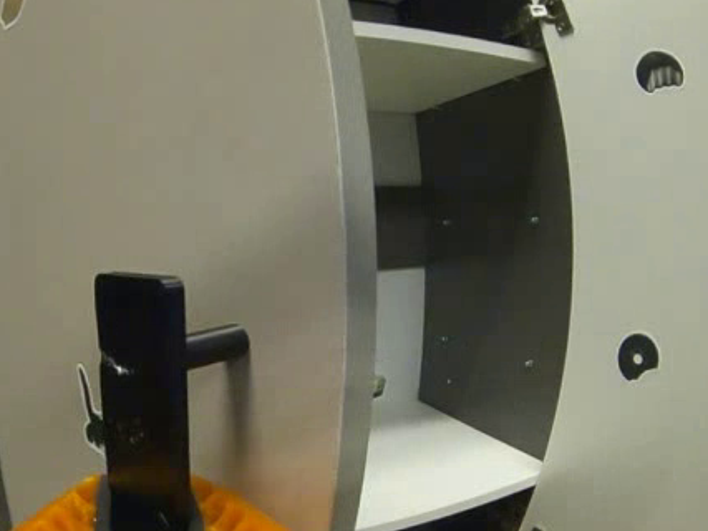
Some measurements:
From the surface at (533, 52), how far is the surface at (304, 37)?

around 42 cm

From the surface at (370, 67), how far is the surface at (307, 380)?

around 42 cm

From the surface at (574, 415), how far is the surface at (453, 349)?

around 24 cm

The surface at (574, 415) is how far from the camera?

around 46 cm

